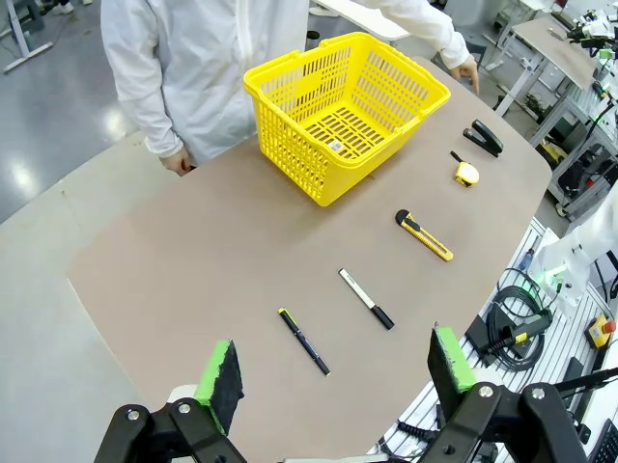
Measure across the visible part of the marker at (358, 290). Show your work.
Actual size ≈ 13.7 cm
Edge pixels: (340, 269), (391, 327)
Apparent size = sqrt((391 - 340)^2 + (327 - 269)^2) = 77 px
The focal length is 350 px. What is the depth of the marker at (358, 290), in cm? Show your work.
Depth = focal length * actual size / apparent size = 350 * 13.7 / 77 = 62.3 cm
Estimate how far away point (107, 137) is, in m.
1.752
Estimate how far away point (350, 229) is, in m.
0.666
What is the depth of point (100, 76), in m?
1.984
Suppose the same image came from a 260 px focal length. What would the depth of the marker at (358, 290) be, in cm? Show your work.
Depth = focal length * actual size / apparent size = 260 * 13.7 / 77 = 46.3 cm
